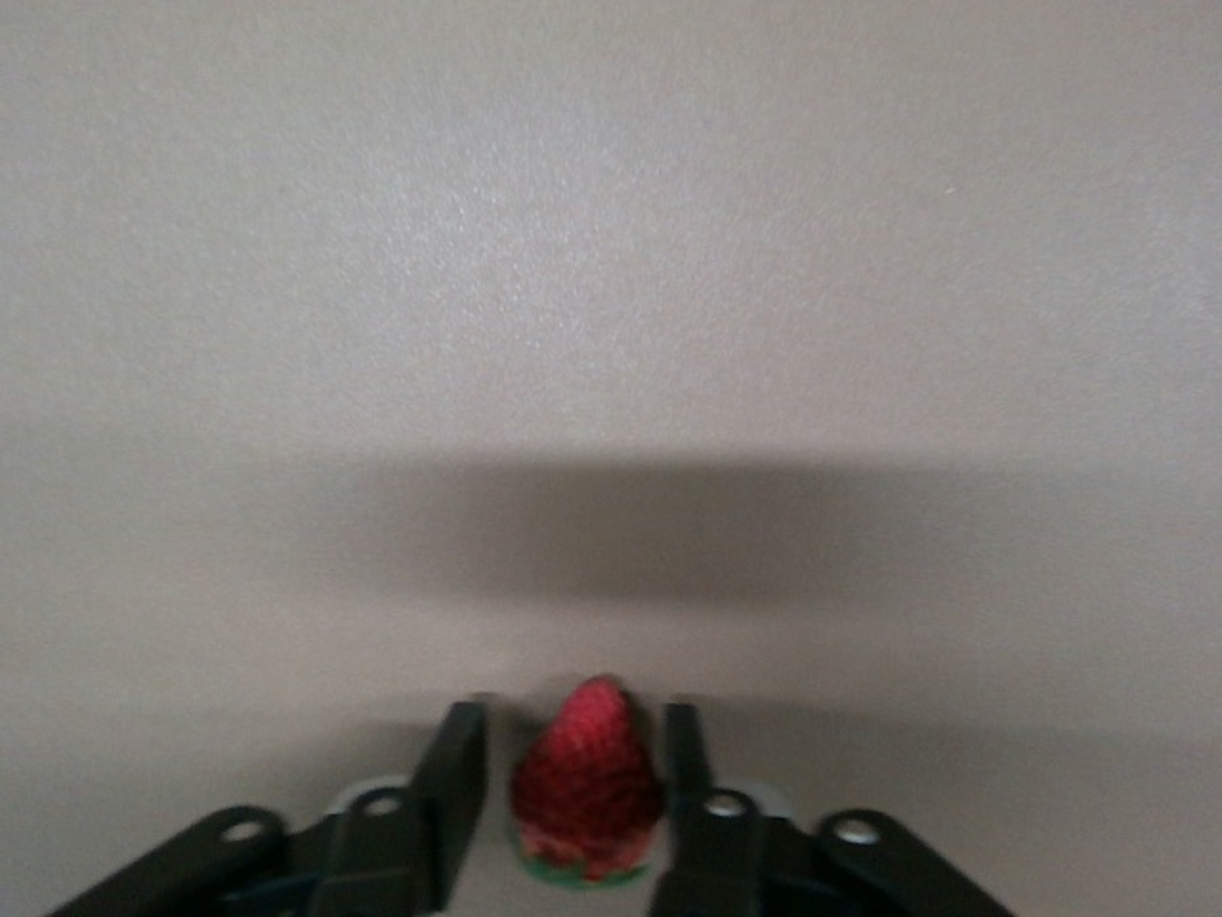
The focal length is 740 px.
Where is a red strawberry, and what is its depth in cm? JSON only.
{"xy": [587, 791], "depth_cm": 13.6}
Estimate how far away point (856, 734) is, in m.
0.158
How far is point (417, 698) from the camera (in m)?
0.157
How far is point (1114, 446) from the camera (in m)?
0.152
